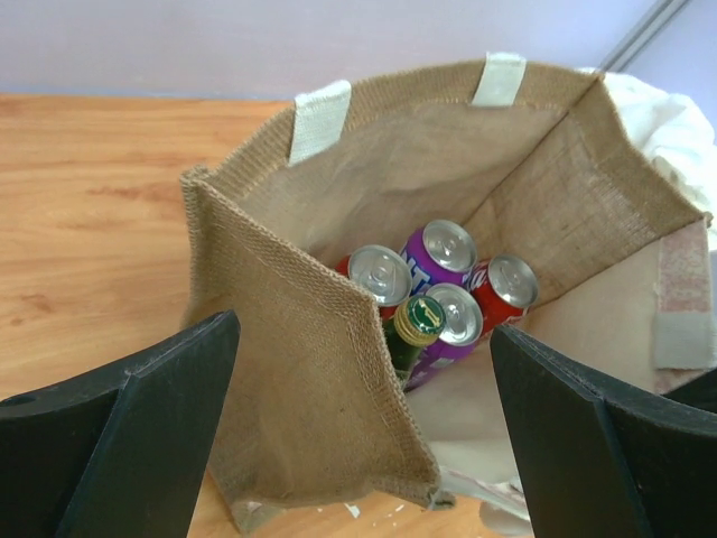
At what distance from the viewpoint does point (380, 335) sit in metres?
0.15

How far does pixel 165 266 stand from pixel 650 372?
15.34 inches

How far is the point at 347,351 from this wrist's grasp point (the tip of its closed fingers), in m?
0.02

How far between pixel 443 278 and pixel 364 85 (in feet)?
0.63

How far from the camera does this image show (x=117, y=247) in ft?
1.29

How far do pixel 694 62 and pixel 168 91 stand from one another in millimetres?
769

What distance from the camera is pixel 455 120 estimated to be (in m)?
0.32

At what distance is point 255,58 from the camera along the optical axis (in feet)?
1.66

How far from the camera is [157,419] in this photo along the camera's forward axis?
0.09 metres

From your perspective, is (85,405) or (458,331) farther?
(458,331)

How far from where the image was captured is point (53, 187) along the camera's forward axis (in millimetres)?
398

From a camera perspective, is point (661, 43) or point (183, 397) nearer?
point (183, 397)

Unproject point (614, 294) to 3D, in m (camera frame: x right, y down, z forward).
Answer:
(0.187, 0.016, 0.325)

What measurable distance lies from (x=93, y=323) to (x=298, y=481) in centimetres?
23.2

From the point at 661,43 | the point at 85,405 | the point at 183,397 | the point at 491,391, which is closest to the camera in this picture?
the point at 85,405

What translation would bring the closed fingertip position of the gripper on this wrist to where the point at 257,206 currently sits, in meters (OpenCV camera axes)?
(-0.050, -0.049, 0.055)

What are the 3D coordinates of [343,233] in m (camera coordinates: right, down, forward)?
(-0.017, -0.031, 0.344)

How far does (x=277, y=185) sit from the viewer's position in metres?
0.21

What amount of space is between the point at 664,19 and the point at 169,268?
0.82 meters

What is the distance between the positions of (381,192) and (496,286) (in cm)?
13.0

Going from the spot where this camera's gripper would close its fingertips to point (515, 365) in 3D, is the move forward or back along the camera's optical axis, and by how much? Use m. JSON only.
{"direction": "back", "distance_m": 0.025}

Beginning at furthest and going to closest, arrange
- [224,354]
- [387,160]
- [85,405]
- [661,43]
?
1. [661,43]
2. [387,160]
3. [224,354]
4. [85,405]

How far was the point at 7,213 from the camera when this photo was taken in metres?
0.37

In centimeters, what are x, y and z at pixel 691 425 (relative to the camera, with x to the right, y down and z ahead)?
(5.0, 2.4, 6.7)

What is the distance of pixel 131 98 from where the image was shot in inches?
18.95

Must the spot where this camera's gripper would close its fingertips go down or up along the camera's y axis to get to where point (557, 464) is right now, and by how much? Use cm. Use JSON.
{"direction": "down", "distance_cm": 2.4}

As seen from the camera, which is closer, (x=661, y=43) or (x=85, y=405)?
(x=85, y=405)
